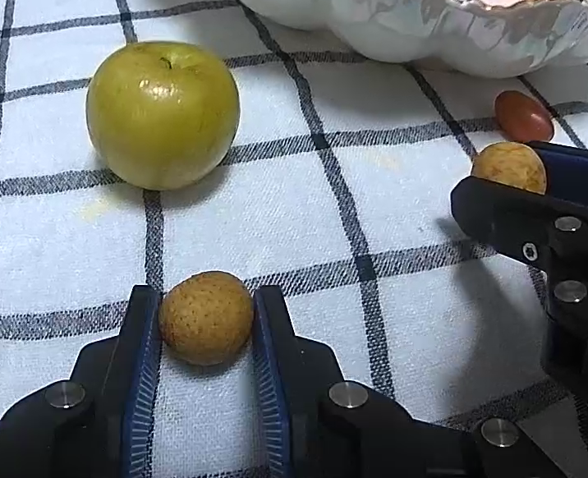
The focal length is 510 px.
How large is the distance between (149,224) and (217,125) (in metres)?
0.038

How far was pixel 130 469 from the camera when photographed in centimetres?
6.9

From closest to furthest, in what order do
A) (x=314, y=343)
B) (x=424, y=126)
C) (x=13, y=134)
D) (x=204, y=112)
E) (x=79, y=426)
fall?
1. (x=79, y=426)
2. (x=314, y=343)
3. (x=204, y=112)
4. (x=13, y=134)
5. (x=424, y=126)

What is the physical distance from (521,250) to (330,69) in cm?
12.1

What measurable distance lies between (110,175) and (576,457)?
17.5cm

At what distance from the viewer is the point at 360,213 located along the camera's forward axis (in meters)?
0.165

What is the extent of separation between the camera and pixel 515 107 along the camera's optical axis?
18.8 centimetres

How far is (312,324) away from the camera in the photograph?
0.140 meters

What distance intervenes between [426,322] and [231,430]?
0.207ft

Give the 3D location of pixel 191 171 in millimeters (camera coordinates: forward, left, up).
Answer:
(145, 30, 20)

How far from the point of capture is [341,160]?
0.584 feet

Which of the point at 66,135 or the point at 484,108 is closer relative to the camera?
the point at 66,135

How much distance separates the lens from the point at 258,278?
0.147m

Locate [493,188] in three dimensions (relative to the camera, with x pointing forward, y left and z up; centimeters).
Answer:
(13.7, -5.8, 1.3)

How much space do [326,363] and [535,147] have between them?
111 millimetres

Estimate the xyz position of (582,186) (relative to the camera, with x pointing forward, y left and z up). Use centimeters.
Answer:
(14.3, -9.4, 1.3)

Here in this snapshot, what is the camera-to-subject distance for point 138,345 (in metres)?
0.094

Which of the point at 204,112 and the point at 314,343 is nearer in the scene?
the point at 314,343

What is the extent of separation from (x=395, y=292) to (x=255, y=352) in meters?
0.049

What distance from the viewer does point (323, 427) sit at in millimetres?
79

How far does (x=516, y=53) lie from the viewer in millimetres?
162

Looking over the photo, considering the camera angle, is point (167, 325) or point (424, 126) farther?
point (424, 126)

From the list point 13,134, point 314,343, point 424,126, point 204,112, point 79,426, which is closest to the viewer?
point 79,426
